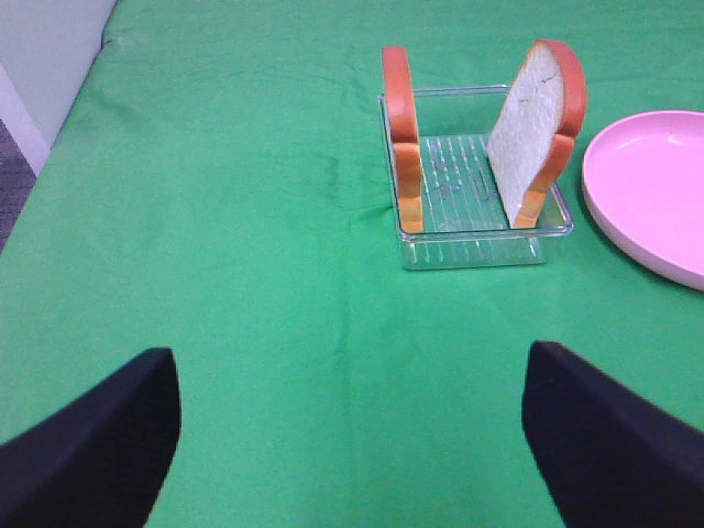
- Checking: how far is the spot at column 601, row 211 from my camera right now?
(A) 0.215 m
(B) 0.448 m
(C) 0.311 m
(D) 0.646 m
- (B)
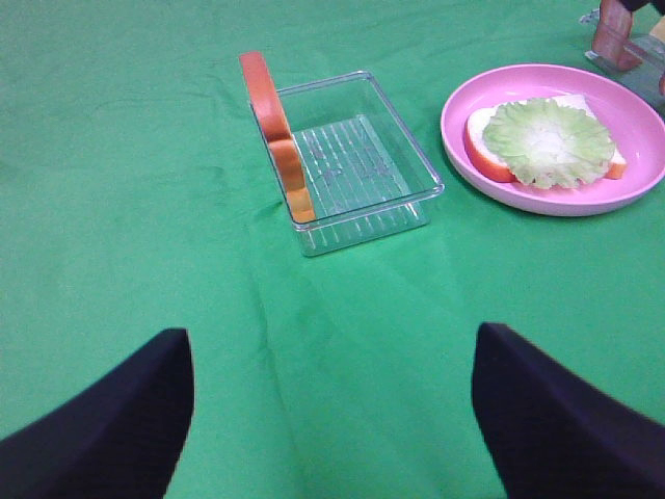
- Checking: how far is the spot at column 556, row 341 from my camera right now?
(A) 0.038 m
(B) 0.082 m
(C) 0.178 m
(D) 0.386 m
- (D)
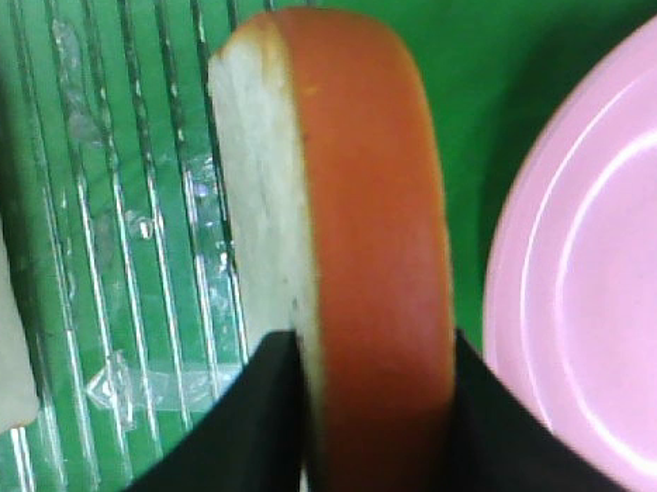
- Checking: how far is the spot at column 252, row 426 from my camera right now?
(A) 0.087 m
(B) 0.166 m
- (A)
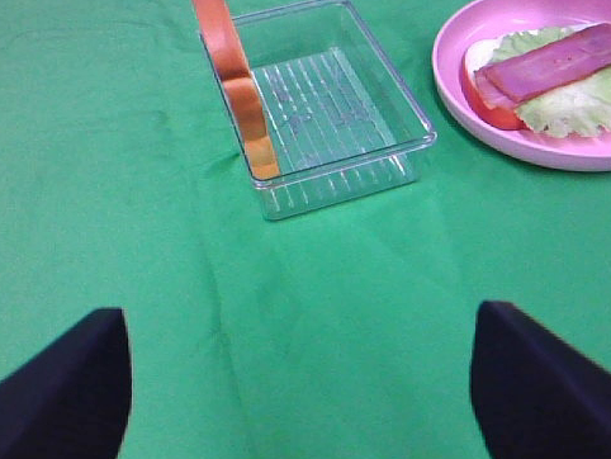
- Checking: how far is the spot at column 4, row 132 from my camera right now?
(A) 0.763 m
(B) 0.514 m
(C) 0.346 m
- (B)
